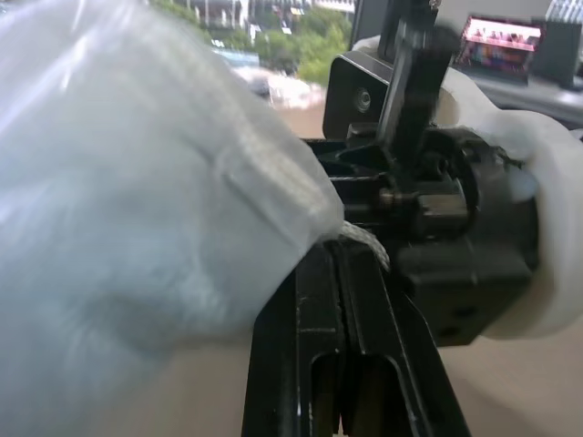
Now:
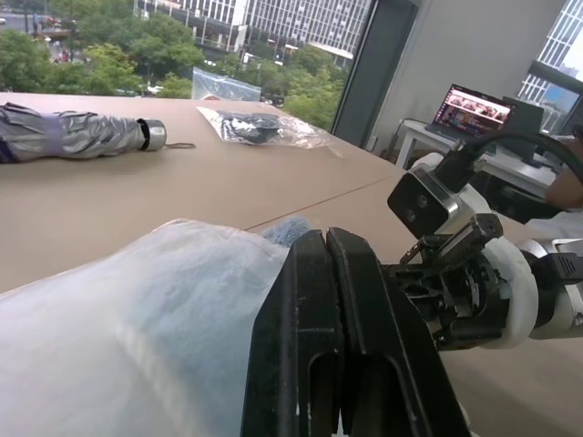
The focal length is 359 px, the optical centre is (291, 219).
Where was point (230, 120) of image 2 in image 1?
hidden
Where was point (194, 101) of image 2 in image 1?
hidden
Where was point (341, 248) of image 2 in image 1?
on the gripper
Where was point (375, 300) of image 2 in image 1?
on the gripper
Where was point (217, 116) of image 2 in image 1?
hidden
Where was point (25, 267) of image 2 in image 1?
out of view
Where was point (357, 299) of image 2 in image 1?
on the gripper
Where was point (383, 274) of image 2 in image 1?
on the gripper
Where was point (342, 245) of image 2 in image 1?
on the gripper
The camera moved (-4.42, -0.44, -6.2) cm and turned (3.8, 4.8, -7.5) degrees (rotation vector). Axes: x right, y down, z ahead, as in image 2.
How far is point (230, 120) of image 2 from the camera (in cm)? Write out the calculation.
Same point in image 1: hidden, so can't triangulate
Estimated depth ≈ 59.7 cm
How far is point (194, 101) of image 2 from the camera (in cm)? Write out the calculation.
Same point in image 1: hidden, so can't triangulate
Estimated depth ≈ 69.0 cm
